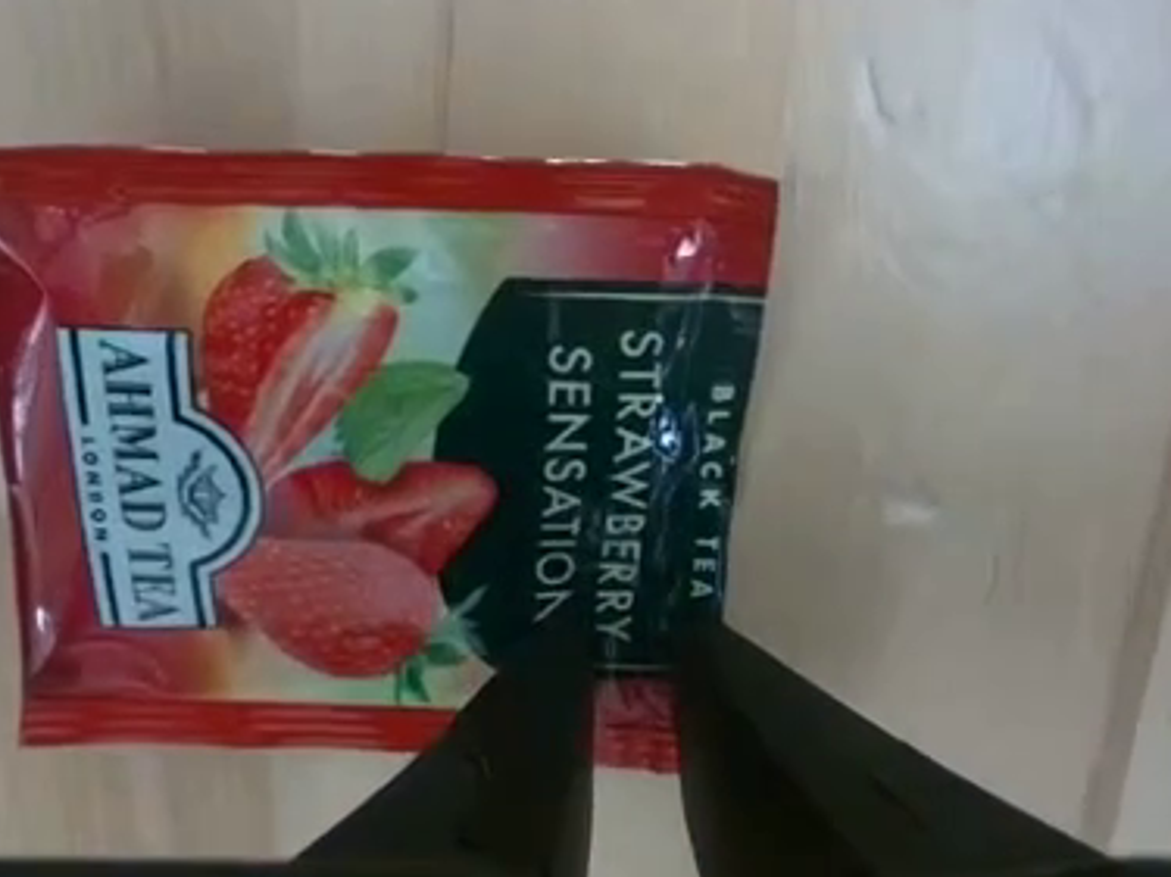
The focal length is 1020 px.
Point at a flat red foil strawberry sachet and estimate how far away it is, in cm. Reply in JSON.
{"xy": [360, 438], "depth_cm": 8.9}
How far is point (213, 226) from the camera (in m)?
0.08
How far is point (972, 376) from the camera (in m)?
0.10
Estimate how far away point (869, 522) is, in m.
0.10
